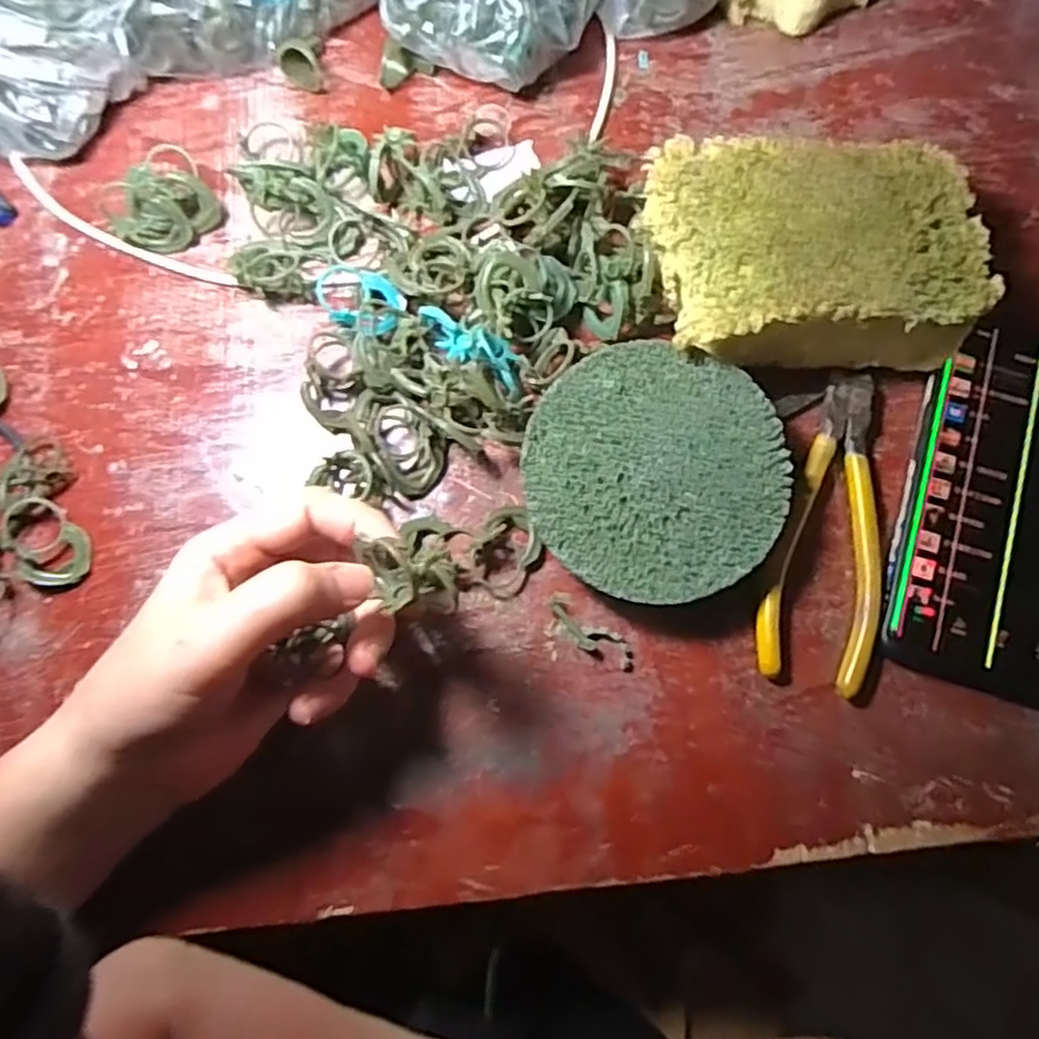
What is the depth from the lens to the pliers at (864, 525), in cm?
30.9
